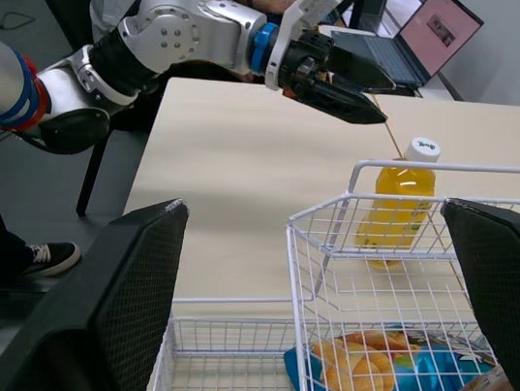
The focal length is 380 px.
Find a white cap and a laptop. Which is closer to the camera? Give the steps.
White cap: pixel (421, 149), depth ≈ 36.0 cm
Laptop: pixel (441, 25), depth ≈ 121.3 cm
Comparison: 36.0 < 121.3
Answer: white cap
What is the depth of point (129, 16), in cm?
37.8
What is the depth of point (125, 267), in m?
0.07
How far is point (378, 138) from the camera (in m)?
0.65
